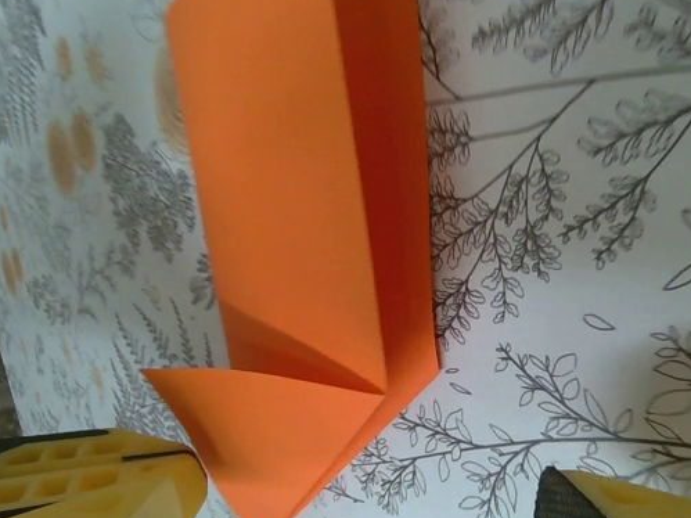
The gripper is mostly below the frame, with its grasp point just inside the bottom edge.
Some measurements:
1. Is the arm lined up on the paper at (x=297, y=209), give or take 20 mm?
no
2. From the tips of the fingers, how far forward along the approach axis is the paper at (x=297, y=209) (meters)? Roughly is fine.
0.06 m
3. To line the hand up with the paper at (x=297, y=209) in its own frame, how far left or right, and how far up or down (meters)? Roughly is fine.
left: 0.01 m and up: 0.03 m
